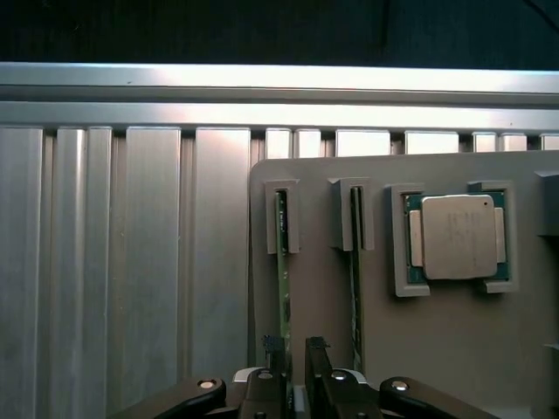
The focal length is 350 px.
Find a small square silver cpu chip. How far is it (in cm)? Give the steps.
Pixel: (457, 222)
Endpoints: (457, 196), (461, 278)
Span in pixels = √((461 − 457)² + (278 − 196)²) = 82 px
Actual span ≈ 4.2 cm
Depth = focal length × actual span ÷ span in pixels = 350 × 4.2 ÷ 82 = 17.9 cm
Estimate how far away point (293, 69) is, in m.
0.20
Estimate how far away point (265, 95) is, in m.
0.20
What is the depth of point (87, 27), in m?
1.05
